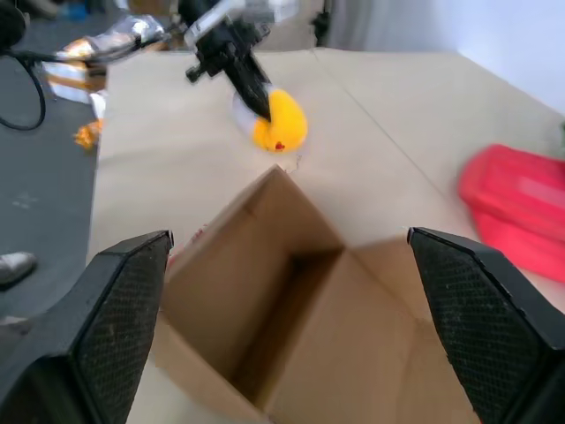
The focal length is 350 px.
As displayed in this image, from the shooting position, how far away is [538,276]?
33.8 cm

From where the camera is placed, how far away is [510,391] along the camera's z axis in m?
0.06

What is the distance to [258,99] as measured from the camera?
14.36 inches

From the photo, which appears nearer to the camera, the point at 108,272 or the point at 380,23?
the point at 108,272

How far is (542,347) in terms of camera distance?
0.06 m

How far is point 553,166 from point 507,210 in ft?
0.55

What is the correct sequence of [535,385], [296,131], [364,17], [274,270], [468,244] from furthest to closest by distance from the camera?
[364,17]
[296,131]
[274,270]
[468,244]
[535,385]

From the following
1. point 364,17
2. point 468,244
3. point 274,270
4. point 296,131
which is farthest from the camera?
point 364,17

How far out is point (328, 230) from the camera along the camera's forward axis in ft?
0.87

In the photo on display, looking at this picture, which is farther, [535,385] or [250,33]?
[250,33]

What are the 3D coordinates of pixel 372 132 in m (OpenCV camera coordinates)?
(0.141, -0.115, 0.513)

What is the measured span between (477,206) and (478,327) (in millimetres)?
350

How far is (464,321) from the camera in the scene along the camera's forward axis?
75 mm

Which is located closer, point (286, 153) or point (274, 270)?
point (274, 270)

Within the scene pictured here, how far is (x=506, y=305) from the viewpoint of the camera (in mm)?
63

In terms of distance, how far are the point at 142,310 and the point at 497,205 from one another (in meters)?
0.38

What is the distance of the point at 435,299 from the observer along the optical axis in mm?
88

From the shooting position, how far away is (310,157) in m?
0.44

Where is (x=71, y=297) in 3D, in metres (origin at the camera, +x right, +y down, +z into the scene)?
(-0.037, 0.016, 0.063)

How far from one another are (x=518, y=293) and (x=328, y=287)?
169mm

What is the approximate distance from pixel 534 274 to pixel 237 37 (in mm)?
369

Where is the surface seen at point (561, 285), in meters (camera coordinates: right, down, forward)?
(0.275, 0.072, 0.333)

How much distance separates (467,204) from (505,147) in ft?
0.53
